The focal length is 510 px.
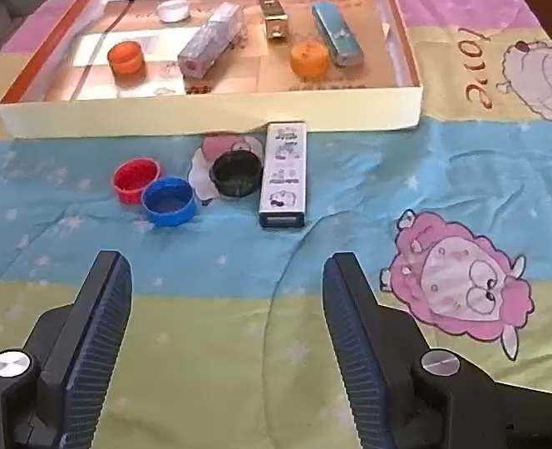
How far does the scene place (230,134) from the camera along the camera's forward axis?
1.094ft

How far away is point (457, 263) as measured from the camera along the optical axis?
0.256m

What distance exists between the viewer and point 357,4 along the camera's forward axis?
1.413 feet

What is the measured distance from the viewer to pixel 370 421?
3.32 inches

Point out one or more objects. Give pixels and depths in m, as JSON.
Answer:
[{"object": "tray", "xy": [208, 115], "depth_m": 0.323}, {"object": "blue cap", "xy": [168, 200], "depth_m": 0.295}, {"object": "white cap", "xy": [172, 10], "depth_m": 0.429}, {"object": "white box", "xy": [284, 176], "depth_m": 0.292}, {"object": "red cap", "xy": [135, 178], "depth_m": 0.307}, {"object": "black cap", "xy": [237, 174], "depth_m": 0.301}]

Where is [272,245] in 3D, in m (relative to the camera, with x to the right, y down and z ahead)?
(-0.002, 0.011, 0.274)

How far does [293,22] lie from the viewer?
41.5cm

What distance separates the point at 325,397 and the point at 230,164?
151 mm

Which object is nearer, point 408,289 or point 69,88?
point 408,289

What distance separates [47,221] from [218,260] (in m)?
0.114

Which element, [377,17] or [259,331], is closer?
[259,331]

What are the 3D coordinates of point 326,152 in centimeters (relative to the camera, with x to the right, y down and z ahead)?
(3.1, -4.4, 31.4)

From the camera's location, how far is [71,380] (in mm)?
79

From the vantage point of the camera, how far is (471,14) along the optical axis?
420mm

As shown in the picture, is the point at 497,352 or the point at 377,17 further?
the point at 377,17

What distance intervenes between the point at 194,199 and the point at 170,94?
0.120m

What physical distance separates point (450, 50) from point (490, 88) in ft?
0.182

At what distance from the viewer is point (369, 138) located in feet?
1.052
